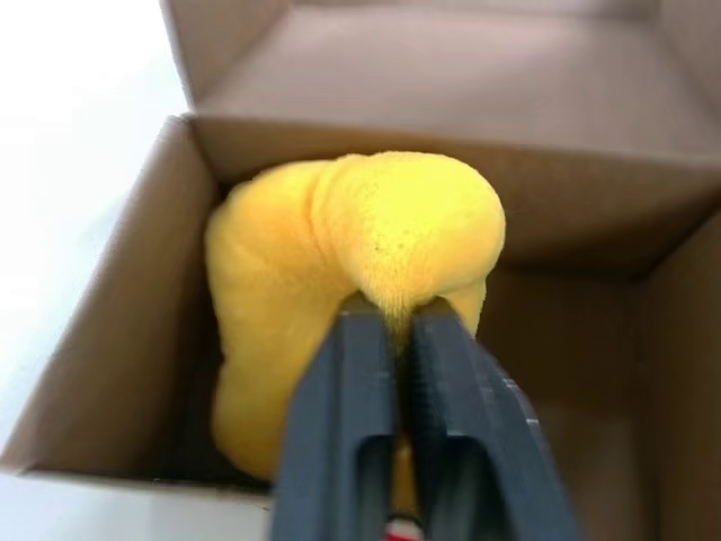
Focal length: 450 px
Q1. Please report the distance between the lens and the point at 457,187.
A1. 0.093 metres

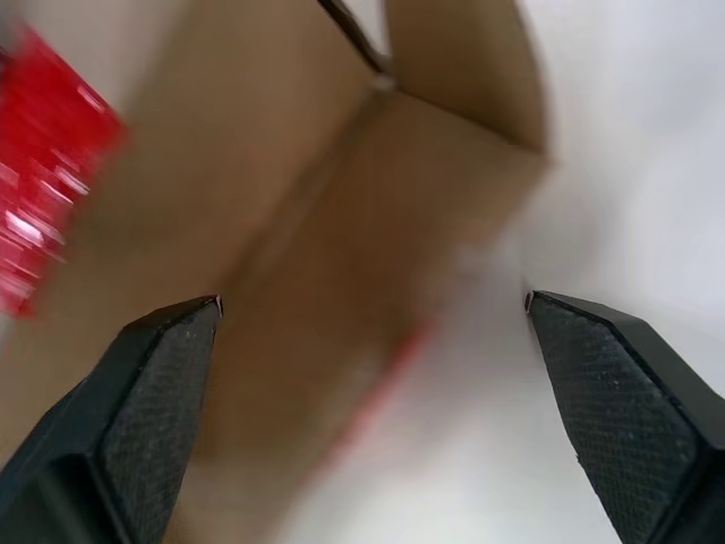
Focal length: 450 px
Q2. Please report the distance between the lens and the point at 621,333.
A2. 0.070 metres

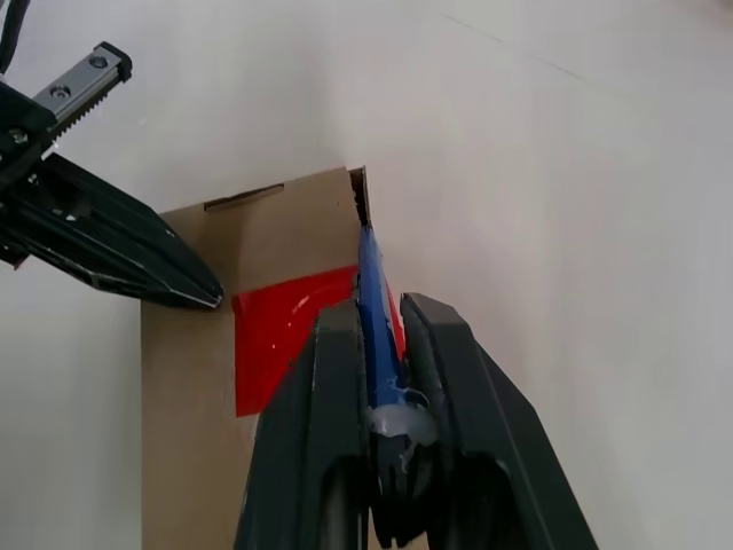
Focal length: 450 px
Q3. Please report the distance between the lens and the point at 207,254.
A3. 0.170 metres

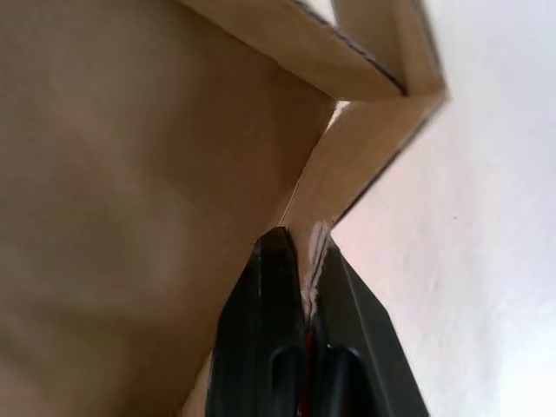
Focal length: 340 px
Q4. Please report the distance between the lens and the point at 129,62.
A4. 0.097 metres

